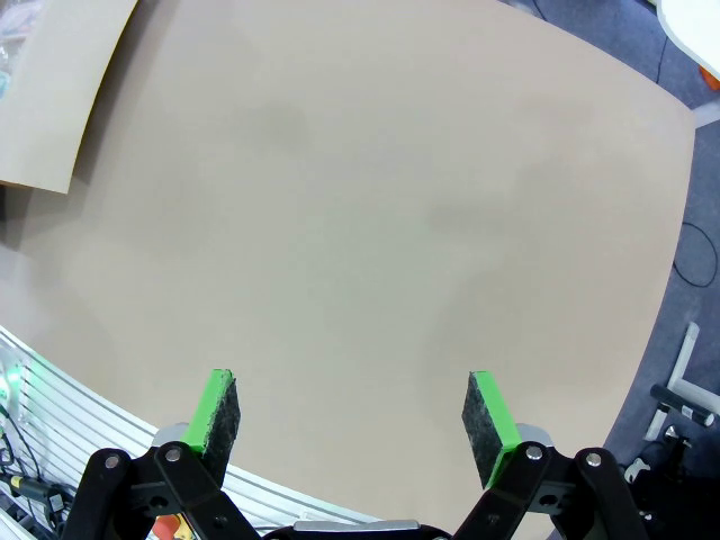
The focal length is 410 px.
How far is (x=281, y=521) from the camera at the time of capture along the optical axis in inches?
23.08

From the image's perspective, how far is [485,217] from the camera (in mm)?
385

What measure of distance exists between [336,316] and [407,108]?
8.62 inches

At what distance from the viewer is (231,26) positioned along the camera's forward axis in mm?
379

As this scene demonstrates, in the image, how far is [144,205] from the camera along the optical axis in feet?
1.304

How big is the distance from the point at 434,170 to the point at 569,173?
0.146 m

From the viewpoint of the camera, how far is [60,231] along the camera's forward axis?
0.407m

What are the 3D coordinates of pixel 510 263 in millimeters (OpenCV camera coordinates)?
(148, -14, 386)

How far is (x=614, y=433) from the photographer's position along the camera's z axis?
1.280 m

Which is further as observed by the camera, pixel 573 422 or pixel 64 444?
pixel 64 444

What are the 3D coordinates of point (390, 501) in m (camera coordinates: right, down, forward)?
(0.034, 0.249, 0.408)

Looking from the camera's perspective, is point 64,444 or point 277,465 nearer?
point 277,465

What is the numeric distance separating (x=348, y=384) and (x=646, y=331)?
342 mm

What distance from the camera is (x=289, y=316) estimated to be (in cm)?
39.9

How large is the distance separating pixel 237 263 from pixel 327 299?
0.098 meters

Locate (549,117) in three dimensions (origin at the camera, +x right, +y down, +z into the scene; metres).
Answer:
(0.199, -0.169, 0.375)

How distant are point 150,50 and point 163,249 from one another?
0.245 m

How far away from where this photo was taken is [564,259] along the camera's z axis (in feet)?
1.257

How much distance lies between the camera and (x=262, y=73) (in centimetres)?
38.5

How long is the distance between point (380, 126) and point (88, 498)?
382mm
